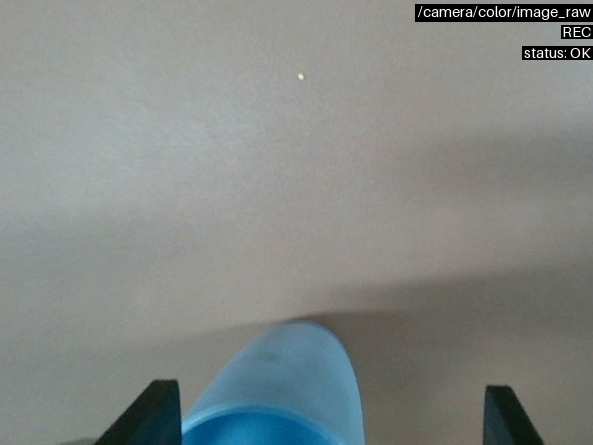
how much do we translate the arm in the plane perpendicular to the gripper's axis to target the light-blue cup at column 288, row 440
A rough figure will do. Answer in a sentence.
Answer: The planar move that aligns the end effector with the light-blue cup at column 288, row 440 is 3cm to the left and 6cm down.
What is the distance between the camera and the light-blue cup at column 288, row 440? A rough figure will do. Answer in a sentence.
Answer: The range from the camera to the light-blue cup at column 288, row 440 is 26cm.
